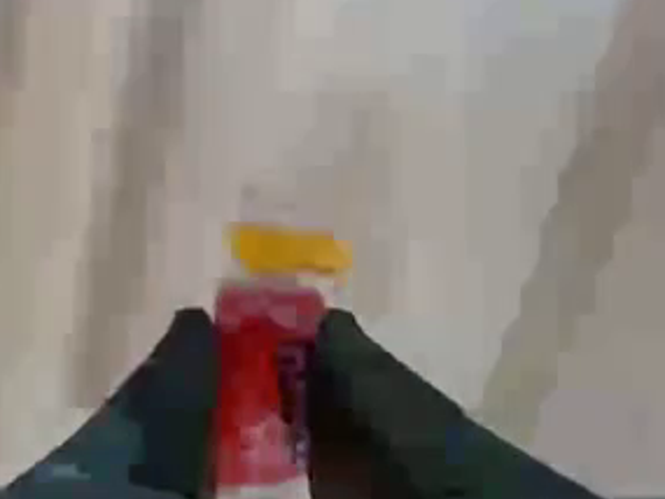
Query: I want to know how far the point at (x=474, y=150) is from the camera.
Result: about 19.0 centimeters
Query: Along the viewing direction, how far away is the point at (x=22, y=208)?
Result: about 21.0 centimeters
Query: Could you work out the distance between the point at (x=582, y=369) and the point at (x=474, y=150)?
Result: about 5.9 centimeters
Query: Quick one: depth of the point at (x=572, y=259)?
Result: about 19.2 centimeters
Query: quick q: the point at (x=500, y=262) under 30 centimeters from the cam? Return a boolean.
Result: true
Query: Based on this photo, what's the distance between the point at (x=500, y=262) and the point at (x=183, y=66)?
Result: about 9.4 centimeters
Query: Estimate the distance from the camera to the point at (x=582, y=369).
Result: about 19.8 centimeters
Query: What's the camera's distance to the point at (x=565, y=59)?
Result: about 18.2 centimeters
